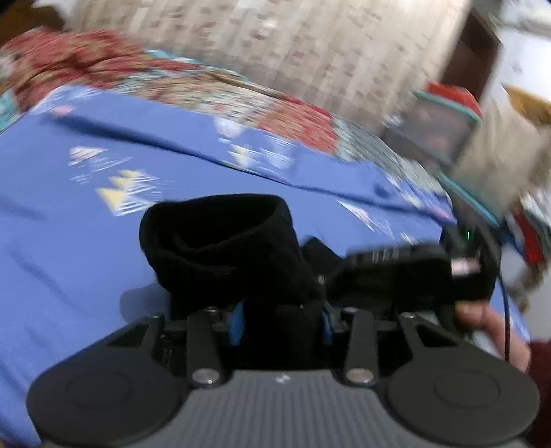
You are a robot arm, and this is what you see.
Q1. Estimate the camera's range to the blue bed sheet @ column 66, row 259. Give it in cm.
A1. 19.6 cm

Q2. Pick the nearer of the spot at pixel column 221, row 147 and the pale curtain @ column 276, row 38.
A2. the spot at pixel column 221, row 147

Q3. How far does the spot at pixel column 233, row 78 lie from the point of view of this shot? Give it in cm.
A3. 97.1 cm

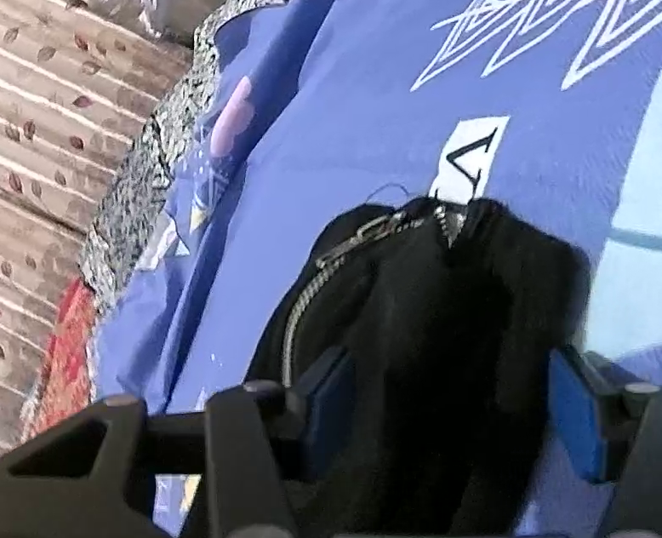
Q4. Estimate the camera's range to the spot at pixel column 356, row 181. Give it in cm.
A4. 31.4 cm

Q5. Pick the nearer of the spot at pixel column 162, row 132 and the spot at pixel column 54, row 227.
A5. the spot at pixel column 162, row 132

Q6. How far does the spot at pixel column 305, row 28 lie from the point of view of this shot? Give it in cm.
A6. 57.2 cm

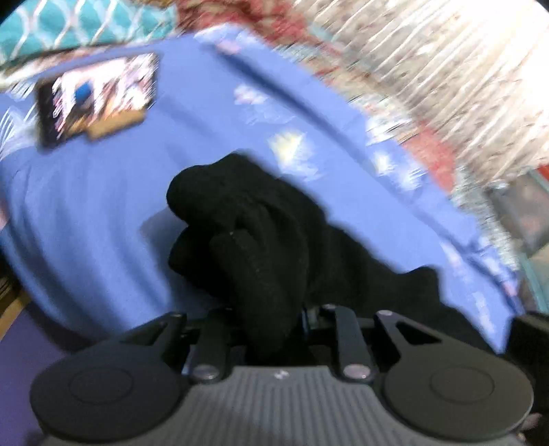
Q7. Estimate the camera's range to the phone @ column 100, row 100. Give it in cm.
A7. 18.4 cm

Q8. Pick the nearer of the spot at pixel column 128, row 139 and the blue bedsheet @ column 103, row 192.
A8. the blue bedsheet @ column 103, row 192

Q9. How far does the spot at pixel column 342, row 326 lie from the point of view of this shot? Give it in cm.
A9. 8.5 cm

